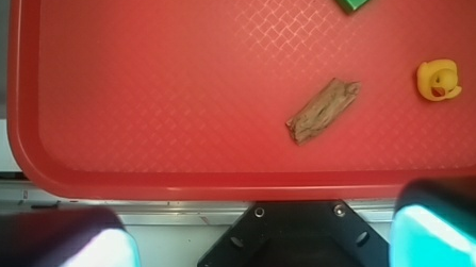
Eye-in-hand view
If you stood in front of the camera looking at it, would the yellow duck be on your right?
=> no
Is a right pan the correct fix for the yellow duck being off-centre?
=> yes
